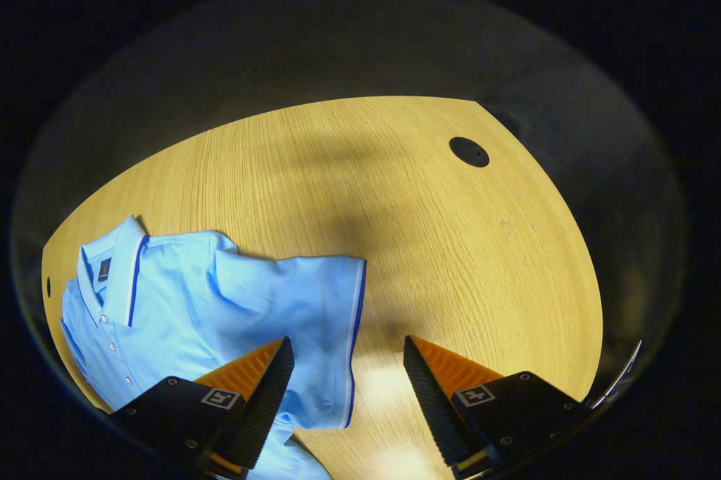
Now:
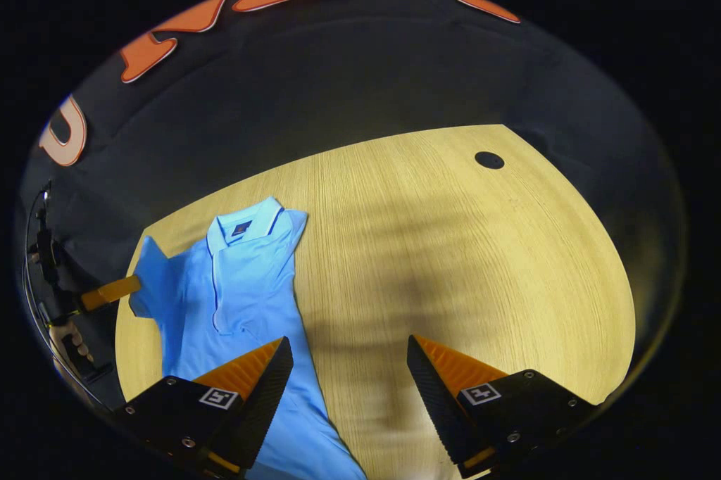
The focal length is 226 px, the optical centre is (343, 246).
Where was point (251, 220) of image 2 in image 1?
[110, 257]
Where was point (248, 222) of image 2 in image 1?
[108, 260]
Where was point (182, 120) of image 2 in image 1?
out of view
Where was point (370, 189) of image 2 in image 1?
[280, 200]
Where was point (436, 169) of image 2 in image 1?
[395, 163]
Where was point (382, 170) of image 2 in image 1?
[301, 160]
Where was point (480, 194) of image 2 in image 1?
[466, 214]
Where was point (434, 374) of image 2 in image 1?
on the gripper
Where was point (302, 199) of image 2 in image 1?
[172, 218]
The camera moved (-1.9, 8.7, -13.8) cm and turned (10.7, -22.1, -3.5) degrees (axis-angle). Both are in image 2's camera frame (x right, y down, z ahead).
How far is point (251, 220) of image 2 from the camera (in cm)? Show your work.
In image 1: (110, 257)
Lens distortion: too large to triangulate
Depth ≈ 36.6 cm
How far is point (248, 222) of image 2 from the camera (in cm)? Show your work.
In image 1: (108, 260)
Lens distortion: too large to triangulate
Depth ≈ 36.7 cm
